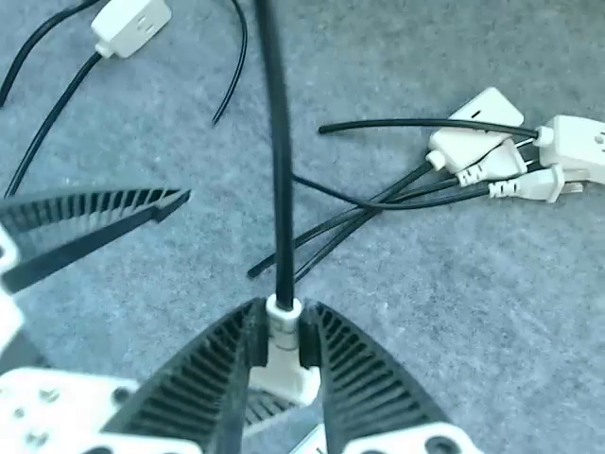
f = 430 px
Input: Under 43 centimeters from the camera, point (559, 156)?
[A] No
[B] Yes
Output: B
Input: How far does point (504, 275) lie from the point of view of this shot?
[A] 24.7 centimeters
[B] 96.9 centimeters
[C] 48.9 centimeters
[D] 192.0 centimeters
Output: A
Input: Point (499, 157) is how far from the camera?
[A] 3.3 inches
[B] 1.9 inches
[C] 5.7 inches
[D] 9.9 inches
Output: D
